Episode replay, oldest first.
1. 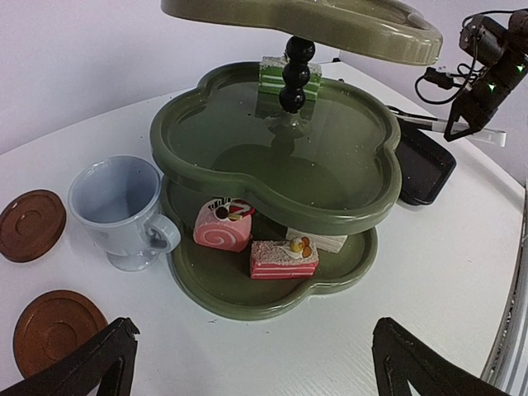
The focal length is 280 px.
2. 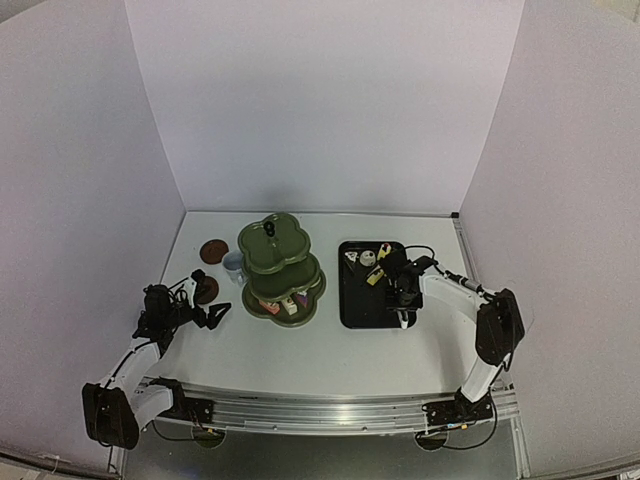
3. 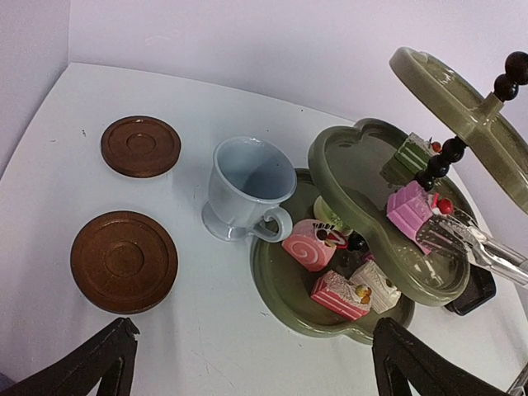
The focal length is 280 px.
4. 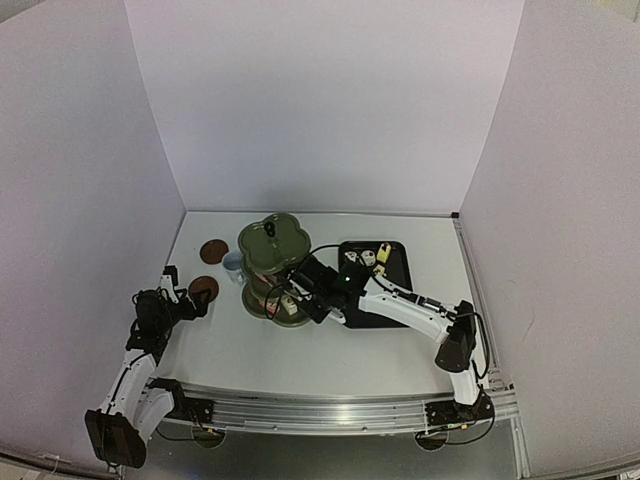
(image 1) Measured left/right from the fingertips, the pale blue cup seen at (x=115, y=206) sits 14.9 centimeters to the left.
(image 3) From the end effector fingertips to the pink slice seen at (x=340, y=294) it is 22.1 centimeters.
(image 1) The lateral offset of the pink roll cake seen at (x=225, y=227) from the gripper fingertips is 3.0 centimeters to the left.
